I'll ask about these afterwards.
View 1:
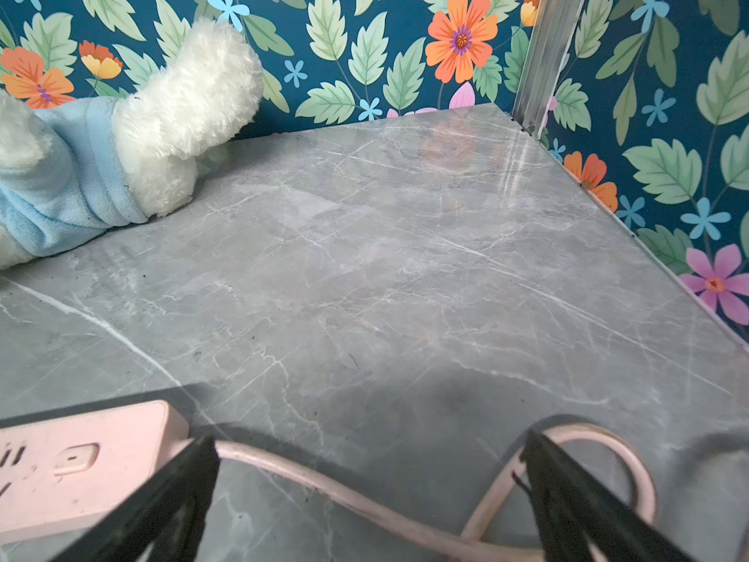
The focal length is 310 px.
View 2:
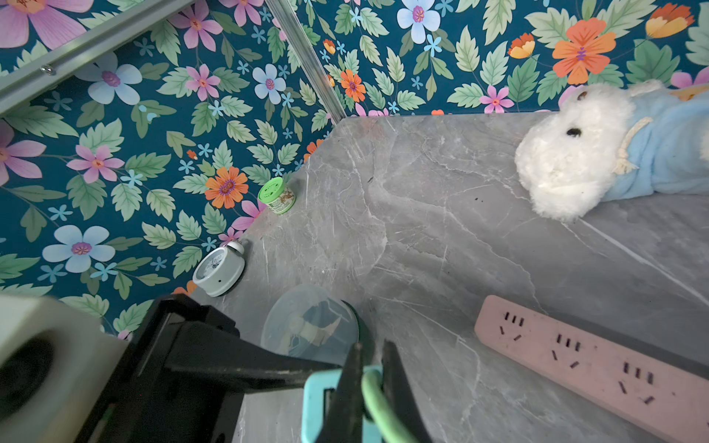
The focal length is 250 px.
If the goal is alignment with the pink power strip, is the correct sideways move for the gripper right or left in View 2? right
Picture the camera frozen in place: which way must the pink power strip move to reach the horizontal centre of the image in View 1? right
